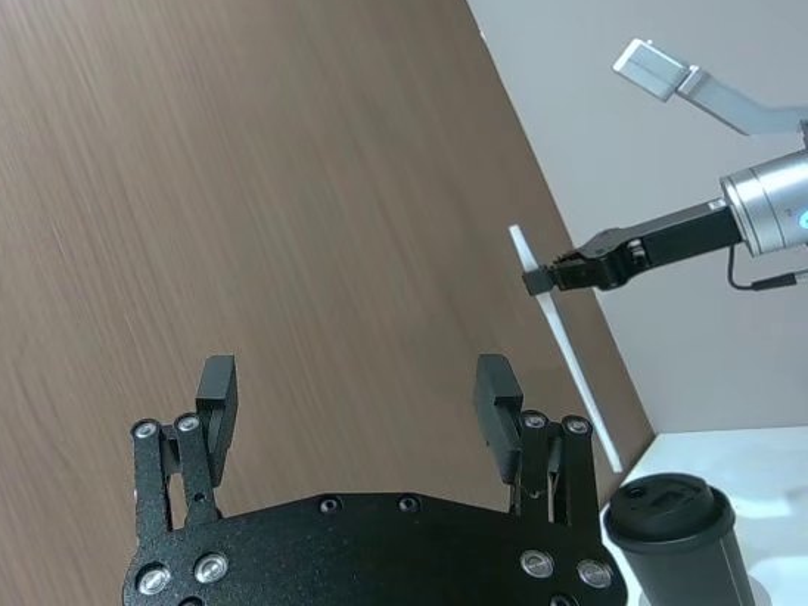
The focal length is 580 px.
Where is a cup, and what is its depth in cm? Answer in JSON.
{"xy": [676, 547], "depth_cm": 39.7}
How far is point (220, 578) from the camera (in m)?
0.11
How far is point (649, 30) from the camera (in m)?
0.64
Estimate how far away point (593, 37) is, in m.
0.68
